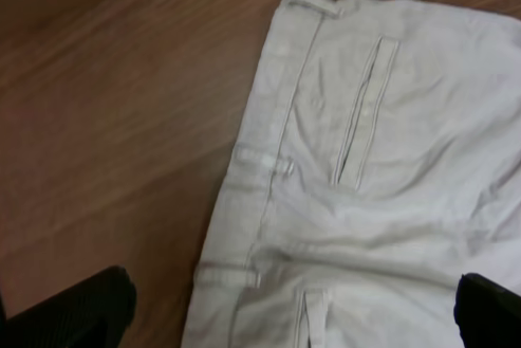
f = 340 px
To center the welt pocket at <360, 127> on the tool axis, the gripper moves 6.1 cm to the right and 3.7 cm down.
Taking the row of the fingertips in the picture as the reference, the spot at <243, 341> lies below it.
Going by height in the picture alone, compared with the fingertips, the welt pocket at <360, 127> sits higher.
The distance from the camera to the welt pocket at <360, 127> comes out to 31.8 cm.
